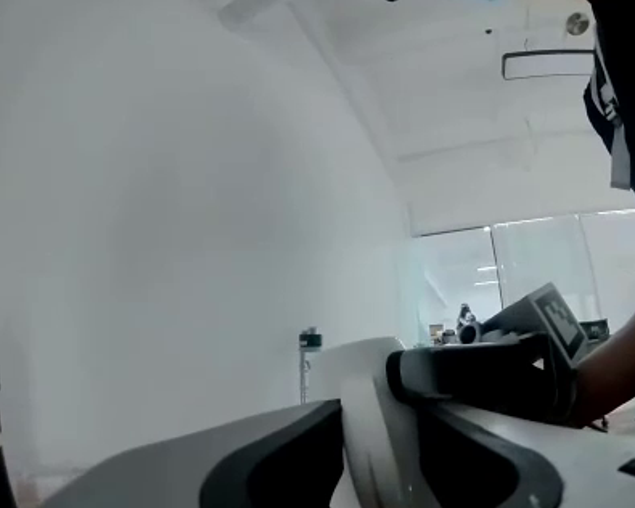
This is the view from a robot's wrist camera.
The picture puts point (x=388, y=489) at a depth of 7 cm.
The depth of point (x=179, y=230) is 51 cm.
In camera coordinates, point (x=584, y=301) has a depth of 164 cm.
